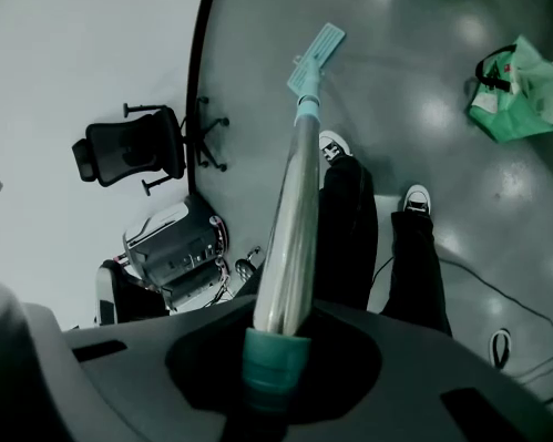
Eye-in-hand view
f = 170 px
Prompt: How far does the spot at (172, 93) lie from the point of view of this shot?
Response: 1110mm

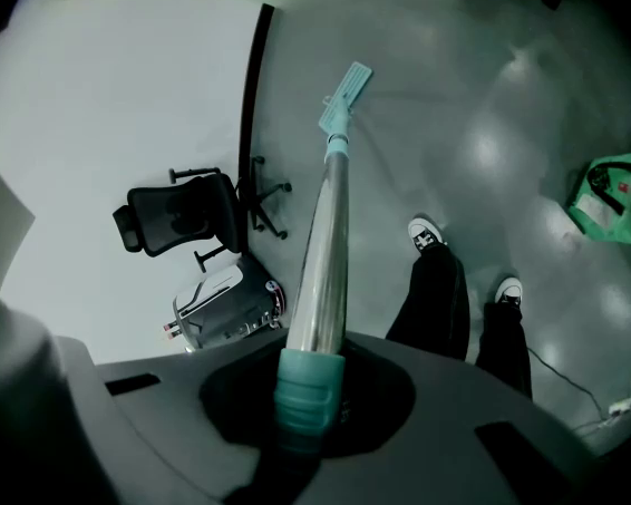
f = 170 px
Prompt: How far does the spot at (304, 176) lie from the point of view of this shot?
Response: 966mm

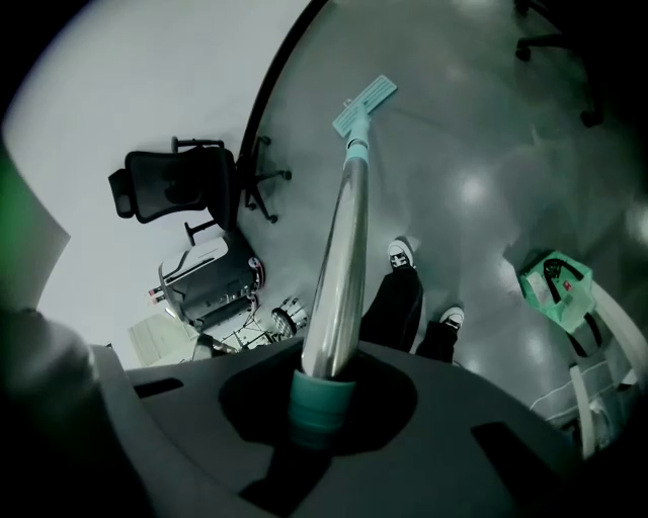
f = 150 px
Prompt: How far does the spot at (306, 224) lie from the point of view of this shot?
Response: 1038mm

